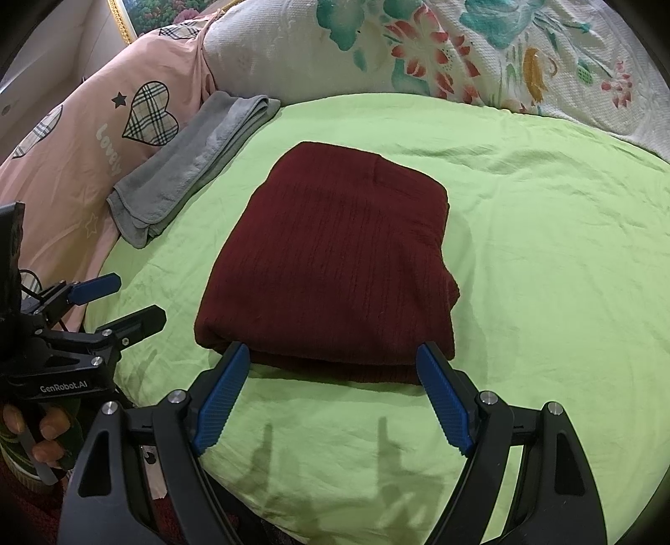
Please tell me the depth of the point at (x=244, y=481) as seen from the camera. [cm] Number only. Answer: 16.6
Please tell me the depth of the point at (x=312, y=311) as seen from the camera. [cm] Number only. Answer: 18.6
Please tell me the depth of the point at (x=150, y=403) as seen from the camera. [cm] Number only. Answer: 23.1
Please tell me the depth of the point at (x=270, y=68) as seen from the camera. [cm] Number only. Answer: 50.1
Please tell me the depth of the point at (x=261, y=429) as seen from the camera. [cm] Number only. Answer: 19.3
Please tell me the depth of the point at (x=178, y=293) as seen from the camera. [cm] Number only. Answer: 31.8
